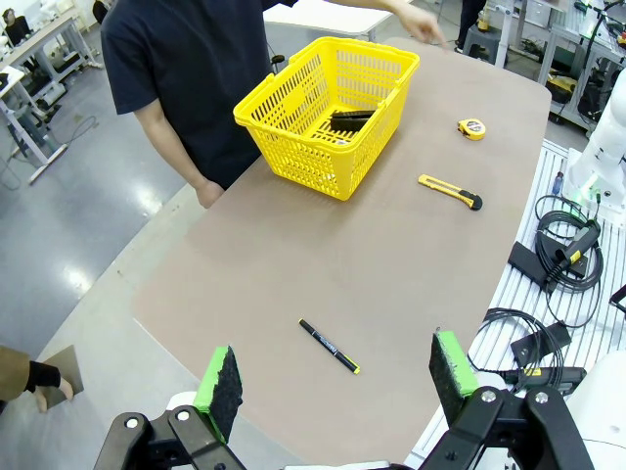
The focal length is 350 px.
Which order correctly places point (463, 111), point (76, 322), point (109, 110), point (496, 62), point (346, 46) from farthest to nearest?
point (109, 110) > point (496, 62) > point (76, 322) > point (463, 111) > point (346, 46)

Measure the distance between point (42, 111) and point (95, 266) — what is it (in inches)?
112.42

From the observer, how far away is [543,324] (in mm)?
633

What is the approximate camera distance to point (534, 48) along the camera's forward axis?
246.3 centimetres

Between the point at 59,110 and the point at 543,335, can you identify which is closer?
the point at 543,335

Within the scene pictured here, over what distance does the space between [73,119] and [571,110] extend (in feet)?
14.098

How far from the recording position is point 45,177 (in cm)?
241.8

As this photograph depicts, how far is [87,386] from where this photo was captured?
4.664ft

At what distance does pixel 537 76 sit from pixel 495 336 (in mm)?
2709

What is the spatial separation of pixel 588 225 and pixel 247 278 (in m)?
0.857

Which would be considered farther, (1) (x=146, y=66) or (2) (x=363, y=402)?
(1) (x=146, y=66)

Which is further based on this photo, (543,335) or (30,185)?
(30,185)

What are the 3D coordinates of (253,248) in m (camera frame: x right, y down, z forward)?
(-0.114, 0.018, 0.691)

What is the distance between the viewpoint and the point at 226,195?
2.537 feet

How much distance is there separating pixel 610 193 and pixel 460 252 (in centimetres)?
60.2

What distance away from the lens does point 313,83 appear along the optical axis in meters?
0.792

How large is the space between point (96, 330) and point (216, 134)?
1374 mm

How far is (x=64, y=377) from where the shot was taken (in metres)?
1.457

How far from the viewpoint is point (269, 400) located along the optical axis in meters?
0.532

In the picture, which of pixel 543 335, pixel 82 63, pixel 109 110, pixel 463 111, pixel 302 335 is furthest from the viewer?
pixel 82 63

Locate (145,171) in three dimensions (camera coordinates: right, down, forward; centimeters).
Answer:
(-113.9, -45.9, 221.1)

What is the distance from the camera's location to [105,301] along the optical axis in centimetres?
167.2

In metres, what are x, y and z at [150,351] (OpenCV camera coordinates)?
(-0.764, 0.529, 1.499)
